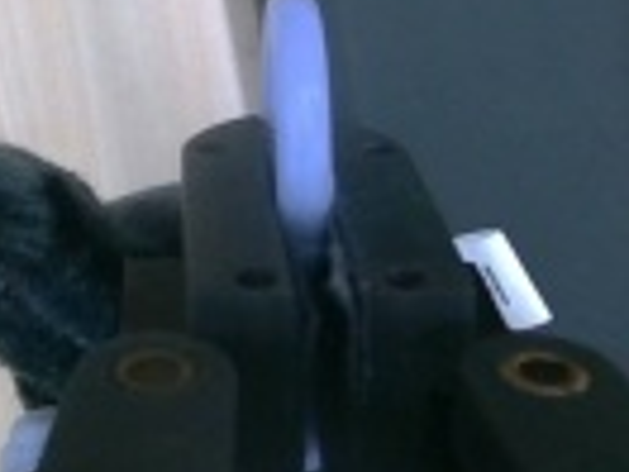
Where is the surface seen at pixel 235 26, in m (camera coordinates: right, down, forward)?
(-0.019, -0.050, 0.243)

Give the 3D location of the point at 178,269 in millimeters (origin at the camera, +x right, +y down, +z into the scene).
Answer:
(-13, 3, 95)

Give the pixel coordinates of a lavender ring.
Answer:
[297,97]

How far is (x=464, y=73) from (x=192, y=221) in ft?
0.531

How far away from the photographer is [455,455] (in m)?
0.084

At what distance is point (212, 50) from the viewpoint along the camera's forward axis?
0.244 meters

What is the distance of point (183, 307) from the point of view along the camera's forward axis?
0.290 ft

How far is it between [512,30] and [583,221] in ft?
0.156

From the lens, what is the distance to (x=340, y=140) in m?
0.124

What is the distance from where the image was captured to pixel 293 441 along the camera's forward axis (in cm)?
8.3

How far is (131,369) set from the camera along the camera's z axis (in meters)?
0.074

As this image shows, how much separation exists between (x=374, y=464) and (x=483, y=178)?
17.0cm

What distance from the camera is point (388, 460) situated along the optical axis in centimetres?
8.5

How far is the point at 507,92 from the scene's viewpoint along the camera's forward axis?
0.245 m

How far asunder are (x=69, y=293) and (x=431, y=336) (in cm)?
5.0
